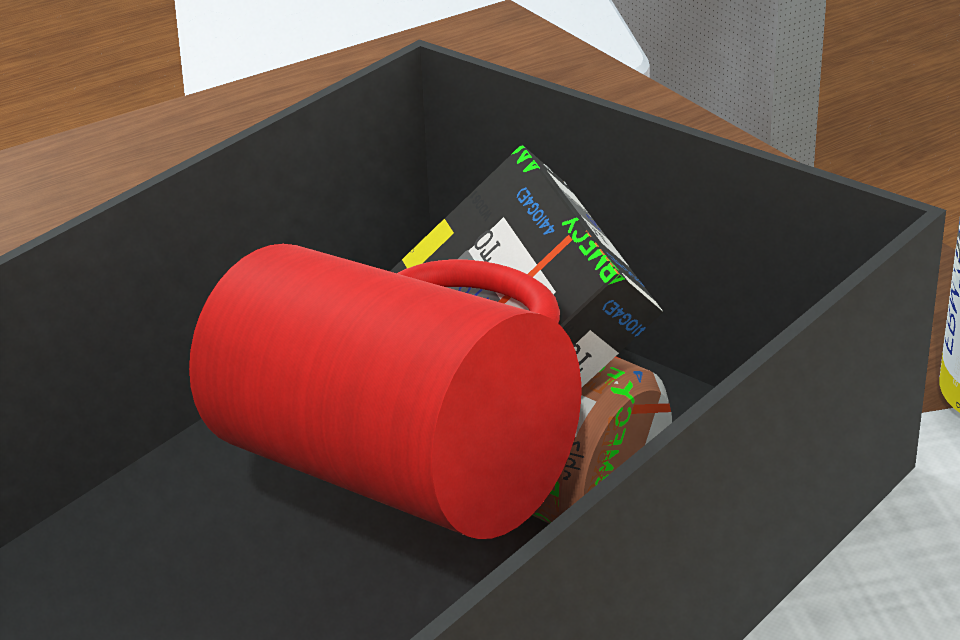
Which is nearest the camera out of the point at 804,147 and the point at 531,238?
A) the point at 531,238
B) the point at 804,147
A
Is the mug seen at 393,381 out past 80 cm from the camera?
A) Yes
B) No
B
Estimate how far from the lens the point at 804,290 is.
A) 73.2 cm
B) 24.2 cm
C) 127.4 cm
D) 42.1 cm
A
How far is the mug seen at 393,381 from the point at 299,80?
A) 94.6 cm
B) 53.8 cm
B
Could you figure out which of the point at 290,381 and the point at 422,117 is farther away?
A) the point at 290,381
B) the point at 422,117
B
Say whether the point at 299,80 sits closer to the lens than the point at 758,240 does.
A) No
B) Yes
A
